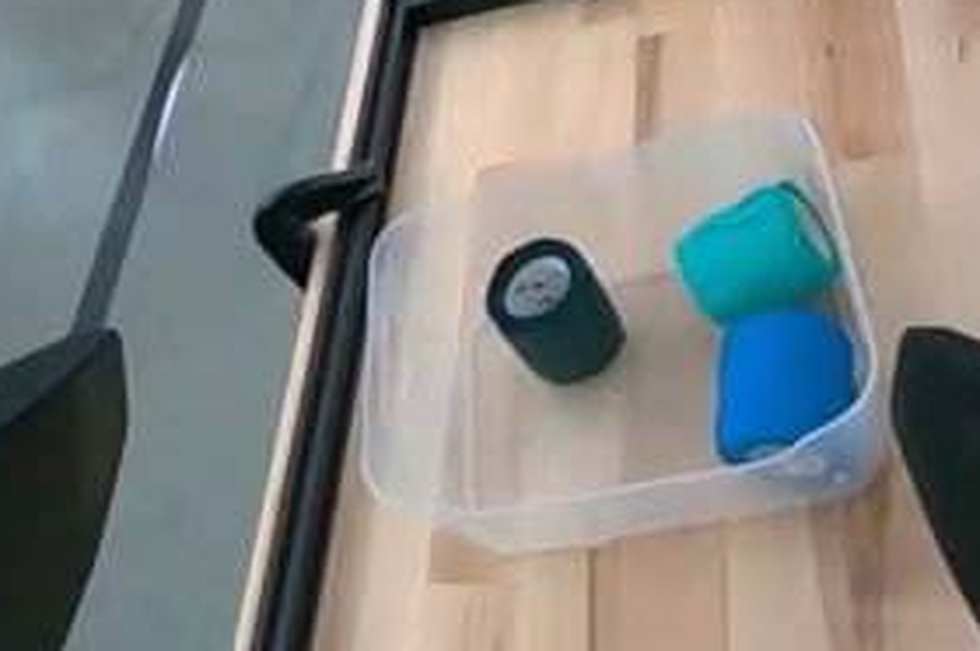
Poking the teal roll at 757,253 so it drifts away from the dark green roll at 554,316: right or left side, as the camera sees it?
Left.
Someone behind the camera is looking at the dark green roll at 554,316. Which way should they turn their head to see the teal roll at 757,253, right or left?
Right.
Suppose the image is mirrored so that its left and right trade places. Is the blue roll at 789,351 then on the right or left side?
Left.
